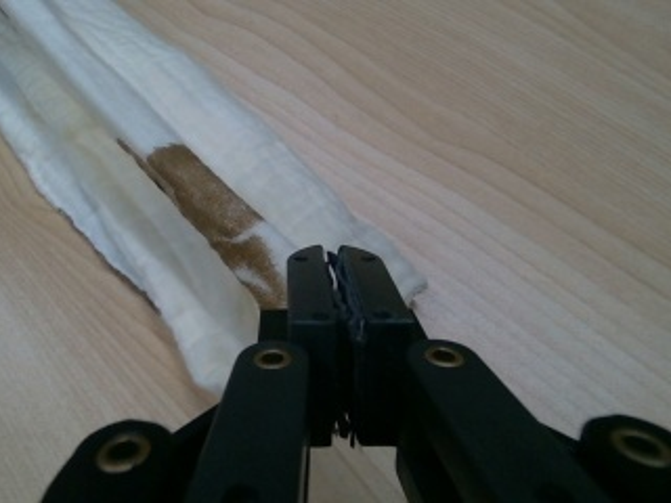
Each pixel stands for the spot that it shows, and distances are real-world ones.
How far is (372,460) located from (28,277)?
0.129 meters

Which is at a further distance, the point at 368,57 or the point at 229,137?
the point at 368,57

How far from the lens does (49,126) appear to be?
178mm

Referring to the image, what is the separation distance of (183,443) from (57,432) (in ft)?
0.312

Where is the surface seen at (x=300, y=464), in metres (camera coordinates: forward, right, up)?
(0.050, -0.004, -0.024)

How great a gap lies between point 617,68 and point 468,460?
0.220 metres

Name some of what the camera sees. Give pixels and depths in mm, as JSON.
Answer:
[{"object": "cloth", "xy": [110, 137], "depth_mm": 176}, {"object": "brown stain", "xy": [198, 193], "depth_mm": 163}]

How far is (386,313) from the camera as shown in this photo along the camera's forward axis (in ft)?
0.252

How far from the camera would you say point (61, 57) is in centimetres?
19.2

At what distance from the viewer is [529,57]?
0.214m

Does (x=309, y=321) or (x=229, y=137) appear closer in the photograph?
(x=309, y=321)

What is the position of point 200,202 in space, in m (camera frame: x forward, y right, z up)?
(0.162, -0.049, 0.018)

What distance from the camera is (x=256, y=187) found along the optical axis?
0.550 ft

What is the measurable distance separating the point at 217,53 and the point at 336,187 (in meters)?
0.094

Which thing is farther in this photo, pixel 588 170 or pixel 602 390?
pixel 588 170

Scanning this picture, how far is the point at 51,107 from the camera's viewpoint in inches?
7.19

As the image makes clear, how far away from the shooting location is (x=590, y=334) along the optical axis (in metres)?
0.152

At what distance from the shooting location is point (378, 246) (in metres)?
0.159
